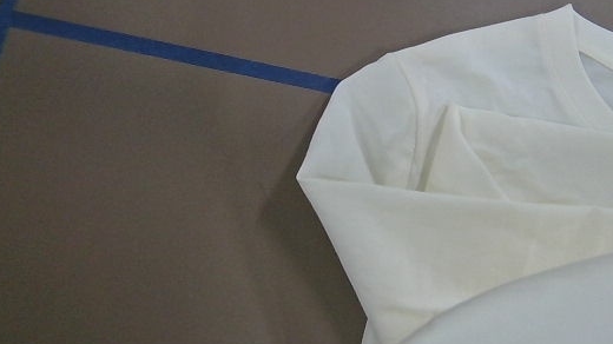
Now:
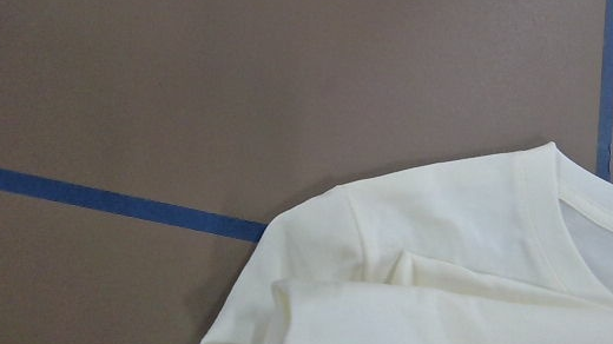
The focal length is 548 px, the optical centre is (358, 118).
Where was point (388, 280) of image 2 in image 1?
[439, 126]
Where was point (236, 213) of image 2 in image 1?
[307, 84]
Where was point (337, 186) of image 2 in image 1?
[388, 54]
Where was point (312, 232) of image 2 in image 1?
[372, 92]
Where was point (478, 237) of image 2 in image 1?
[511, 87]
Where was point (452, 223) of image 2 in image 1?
[487, 77]
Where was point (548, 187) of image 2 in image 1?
[568, 43]
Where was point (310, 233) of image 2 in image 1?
[370, 93]
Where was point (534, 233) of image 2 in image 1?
[559, 81]
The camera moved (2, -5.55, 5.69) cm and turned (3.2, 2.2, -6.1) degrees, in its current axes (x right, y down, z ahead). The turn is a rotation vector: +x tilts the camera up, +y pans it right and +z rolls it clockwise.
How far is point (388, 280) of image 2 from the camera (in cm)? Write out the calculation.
Match in image 1: (439, 126)
Lens distortion: small
With the camera's turn undone = (439, 126) rotated by (-3.2, -2.2, 6.1) degrees = (415, 164)
Shift in y = 164 - 280 = -116 px
Pixels from centre = 164 - 118 = 46 px
Depth = (focal length * move down - pixels from centre * move ahead) / shift = (548 * (-5.55) - 46 * 5.69) / (-116) = (-3041.4 - 261.74) / (-116) = -3303.14 / (-116) = 28.5 cm
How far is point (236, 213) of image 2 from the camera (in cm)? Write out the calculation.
Match in image 1: (307, 84)
Lens distortion: small
With the camera's turn undone = (307, 84) rotated by (-3.2, -2.2, 6.1) degrees = (288, 108)
Shift in y = 108 - 213 = -105 px
Pixels from centre = 108 - 118 = -10 px
Depth = (focal length * move down - pixels from centre * move ahead) / shift = (548 * (-5.55) - (-10) * 5.69) / (-105) = (-3041.4 - (-56.9)) / (-105) = -2984.5 / (-105) = 28.4 cm
